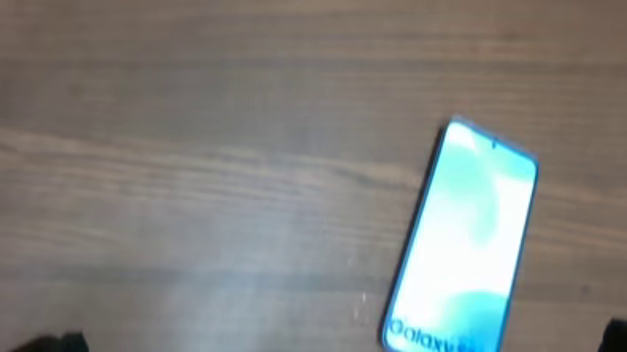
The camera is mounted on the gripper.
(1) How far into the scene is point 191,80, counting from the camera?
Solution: Approximately 311 mm.
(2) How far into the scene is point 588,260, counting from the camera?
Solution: Approximately 356 mm.
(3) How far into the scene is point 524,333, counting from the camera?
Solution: Approximately 327 mm.
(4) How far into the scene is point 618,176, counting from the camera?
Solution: Approximately 385 mm.
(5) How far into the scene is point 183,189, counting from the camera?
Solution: Approximately 293 mm.
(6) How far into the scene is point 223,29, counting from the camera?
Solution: Approximately 326 mm.
